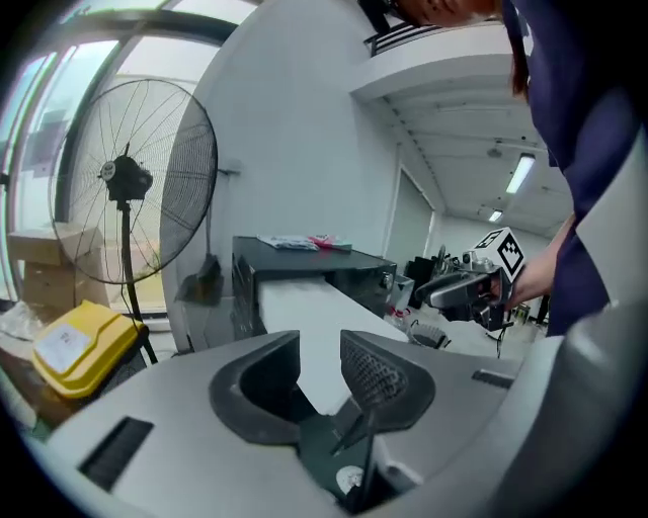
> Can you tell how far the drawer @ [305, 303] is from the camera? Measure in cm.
27.7 centimetres
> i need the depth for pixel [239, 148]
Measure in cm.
73.0 centimetres
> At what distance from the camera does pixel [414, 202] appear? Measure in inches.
107.7 inches
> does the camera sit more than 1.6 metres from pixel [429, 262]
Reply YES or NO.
YES
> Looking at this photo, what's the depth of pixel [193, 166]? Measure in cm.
58.8 centimetres
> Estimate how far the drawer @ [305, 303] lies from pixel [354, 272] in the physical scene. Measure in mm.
198 millimetres
